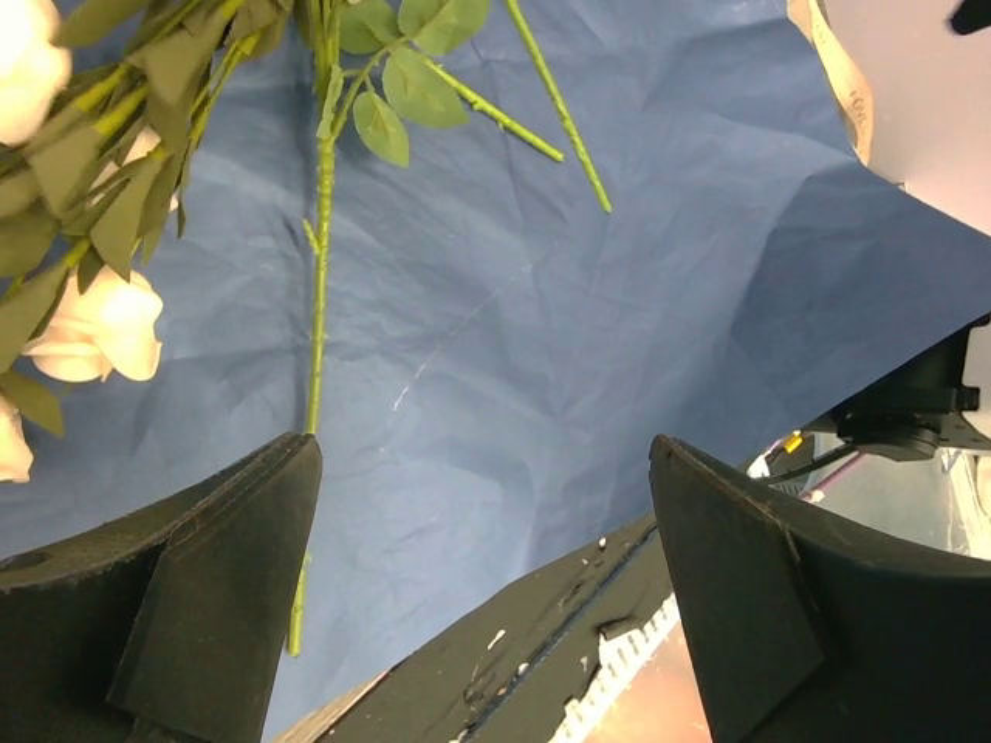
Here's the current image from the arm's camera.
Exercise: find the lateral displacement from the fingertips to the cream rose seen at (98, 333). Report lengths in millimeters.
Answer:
129 millimeters left.
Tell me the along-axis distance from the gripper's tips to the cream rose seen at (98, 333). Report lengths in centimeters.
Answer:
5.8 centimeters.
